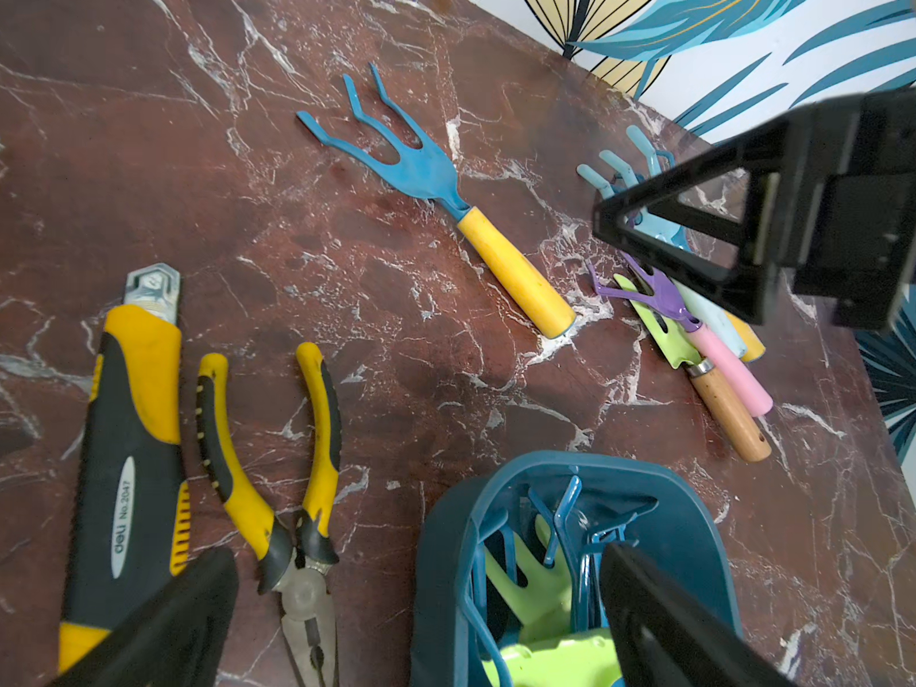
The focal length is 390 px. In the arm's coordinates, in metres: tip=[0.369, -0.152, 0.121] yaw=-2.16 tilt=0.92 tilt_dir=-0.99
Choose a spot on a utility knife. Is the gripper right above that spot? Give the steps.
Utility knife: at (128, 442)
Where the gripper would land: (323, 533)
Offset right in the image ≈ -0.079 m
Offset up in the image ≈ 0.033 m
Image right, in the arm's axes = (cos(yaw), sin(yaw)) = (cos(-2.16), sin(-2.16)) = (-0.556, -0.831)
Image up, in the arm's axes = (-sin(yaw), cos(yaw)) = (0.831, -0.556)
Move = offset right × image right + offset up × image up = -0.079 × (-0.556, -0.831) + 0.033 × (0.831, -0.556) = (0.071, 0.047) m
New position = tip + move = (0.369, -0.152) + (0.071, 0.047) = (0.440, -0.105) m
Distance to move = √(0.071² + 0.047²) = 0.085 m
Lined up (within 0.02 m)? 0.085 ≥ 0.02, so no
